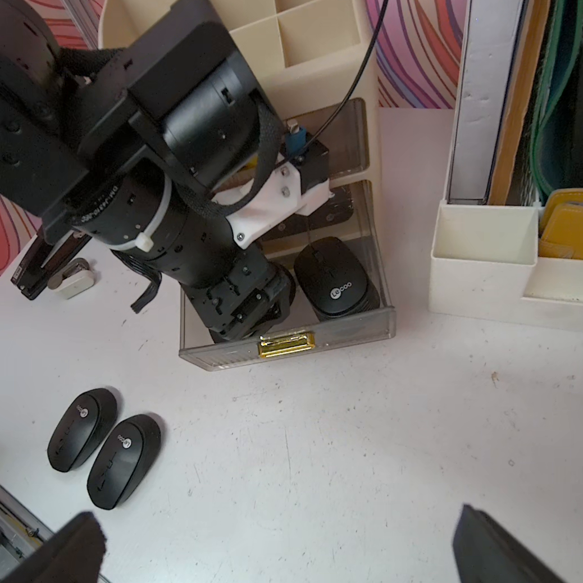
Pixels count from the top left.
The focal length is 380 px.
Q1. how much left or right till im lined up with the black mouse near [127, 454]
(A) left: 17.4 centimeters
(B) right: 17.4 centimeters
A1. (A) left: 17.4 centimeters

Q2. How far ahead of the fingertips is the black mouse near [127, 454], measured along the gripper's pointing direction?
(A) 11.9 centimeters
(B) 17.1 centimeters
(C) 35.0 centimeters
(D) 24.5 centimeters
A2. (D) 24.5 centimeters

